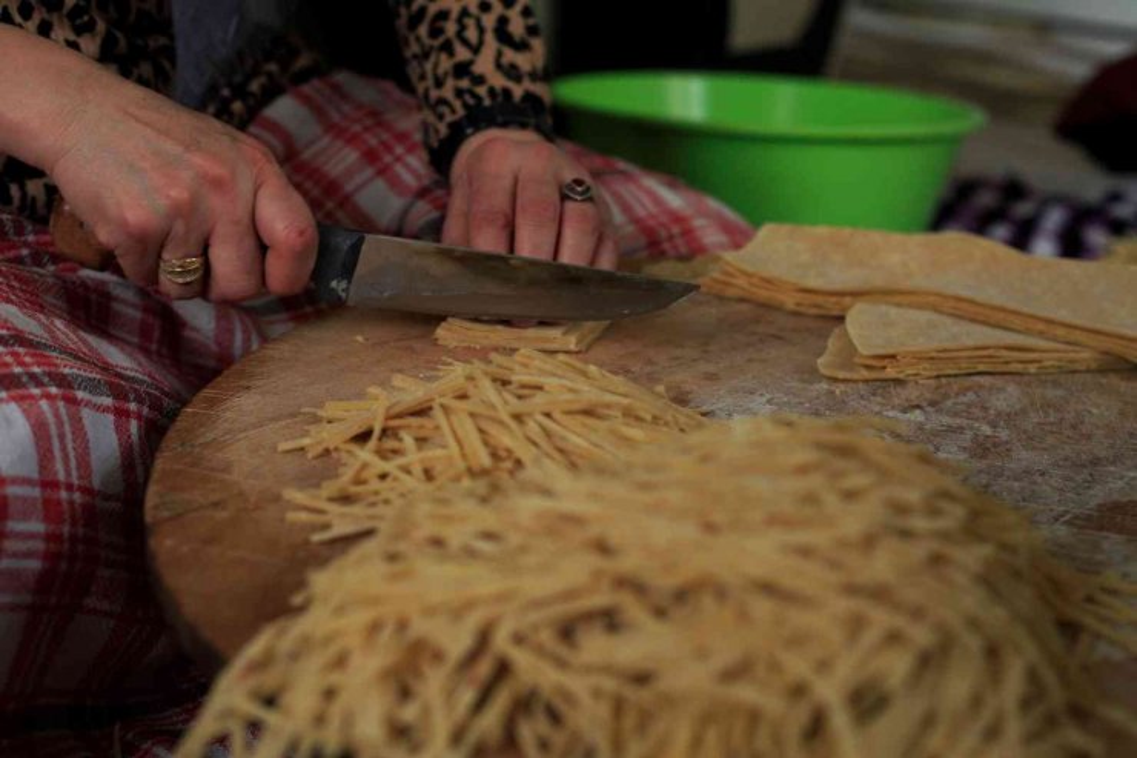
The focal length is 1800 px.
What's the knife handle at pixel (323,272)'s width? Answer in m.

0.036 metres

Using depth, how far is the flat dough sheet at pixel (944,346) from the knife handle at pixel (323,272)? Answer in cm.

31.1 centimetres

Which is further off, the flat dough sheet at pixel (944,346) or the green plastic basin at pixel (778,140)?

the green plastic basin

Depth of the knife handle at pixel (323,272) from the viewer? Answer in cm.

87.7 centimetres

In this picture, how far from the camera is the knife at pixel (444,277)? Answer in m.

0.881 metres

